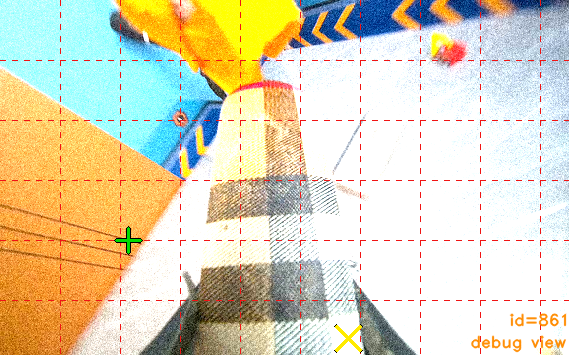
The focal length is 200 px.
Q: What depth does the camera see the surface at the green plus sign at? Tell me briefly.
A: That's 534 mm.
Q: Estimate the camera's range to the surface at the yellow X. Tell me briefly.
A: 62 mm, roughly.
